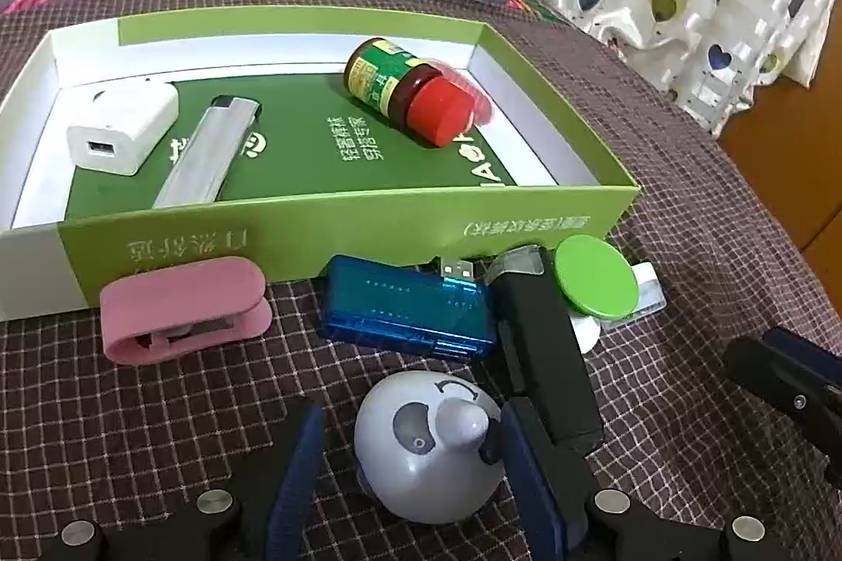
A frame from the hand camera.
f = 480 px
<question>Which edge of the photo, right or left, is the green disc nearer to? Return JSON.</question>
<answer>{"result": "right"}</answer>
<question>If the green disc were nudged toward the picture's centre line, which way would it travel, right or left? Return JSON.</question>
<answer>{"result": "left"}</answer>
